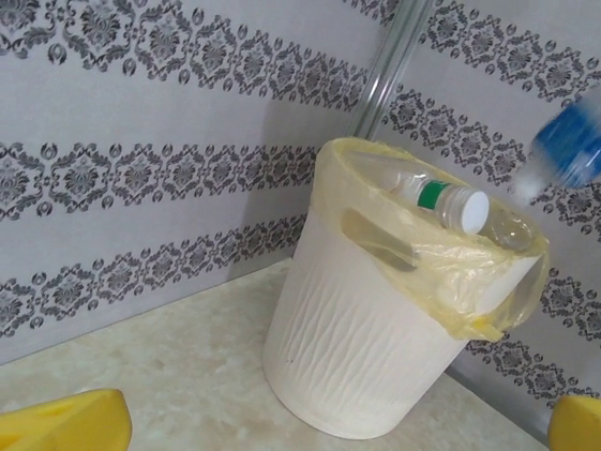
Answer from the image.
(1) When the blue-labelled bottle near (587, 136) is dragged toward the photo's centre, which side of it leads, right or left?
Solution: left
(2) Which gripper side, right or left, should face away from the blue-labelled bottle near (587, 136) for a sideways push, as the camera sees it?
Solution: left
